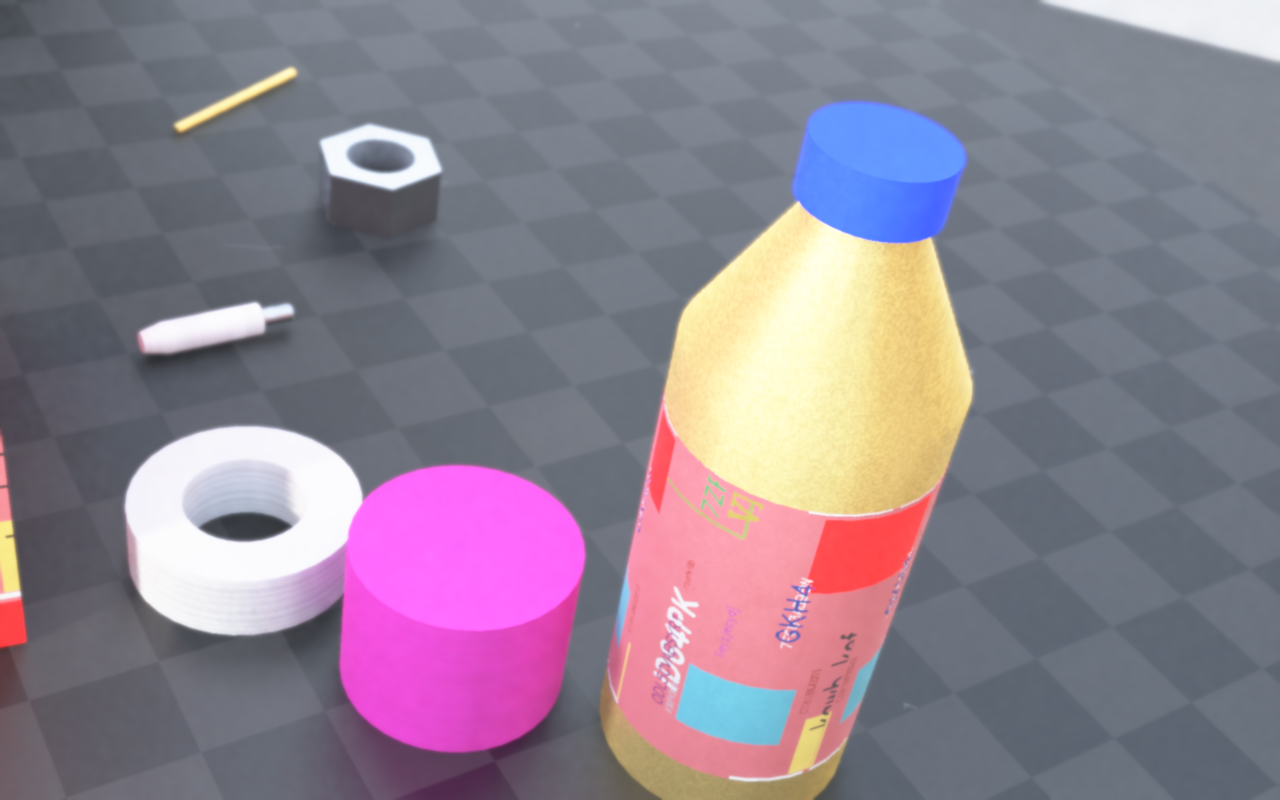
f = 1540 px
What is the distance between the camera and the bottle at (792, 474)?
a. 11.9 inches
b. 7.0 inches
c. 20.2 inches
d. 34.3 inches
a
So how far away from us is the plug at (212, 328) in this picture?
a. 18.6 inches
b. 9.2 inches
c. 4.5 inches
a
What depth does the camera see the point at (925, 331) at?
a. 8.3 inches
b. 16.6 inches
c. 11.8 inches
c
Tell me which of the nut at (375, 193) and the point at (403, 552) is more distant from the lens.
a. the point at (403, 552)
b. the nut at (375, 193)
b
